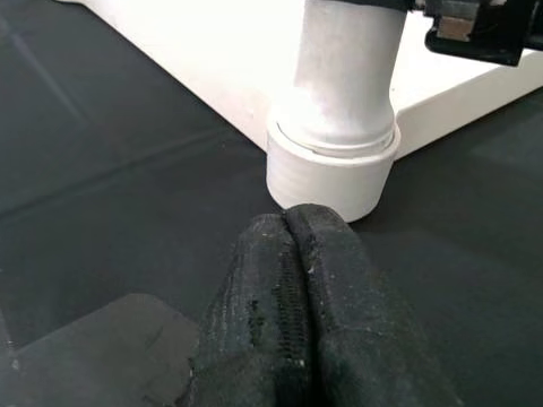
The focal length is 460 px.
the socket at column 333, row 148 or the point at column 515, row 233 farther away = point at column 515, row 233
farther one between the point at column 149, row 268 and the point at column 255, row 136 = point at column 255, row 136
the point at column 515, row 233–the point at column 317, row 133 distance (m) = 0.11
